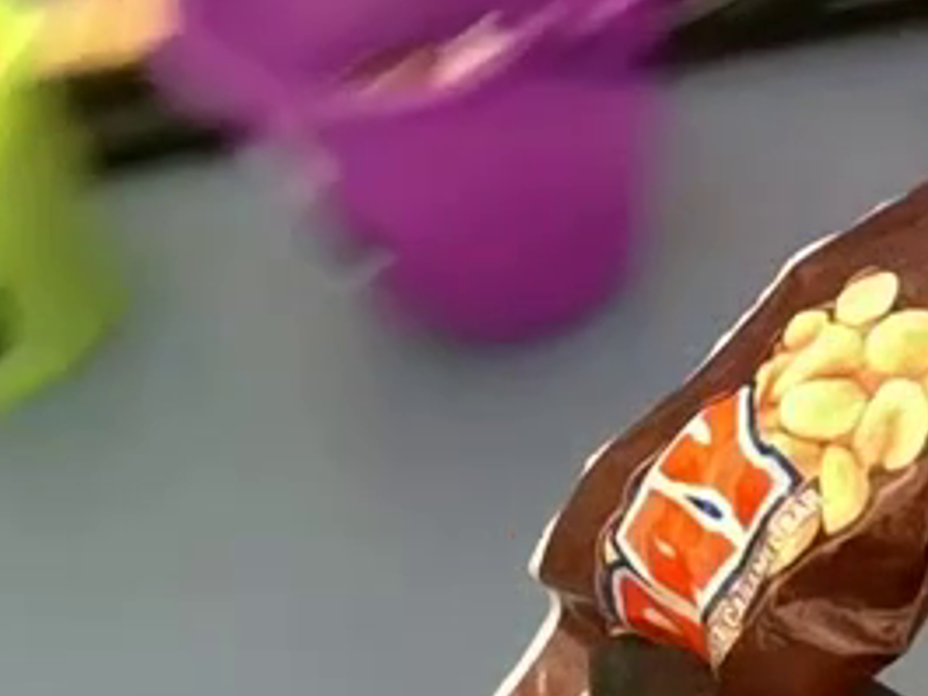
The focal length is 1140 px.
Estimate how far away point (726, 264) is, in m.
0.444
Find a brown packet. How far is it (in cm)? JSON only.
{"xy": [810, 501], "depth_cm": 9.3}
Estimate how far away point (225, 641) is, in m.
0.372
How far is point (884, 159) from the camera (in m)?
0.467
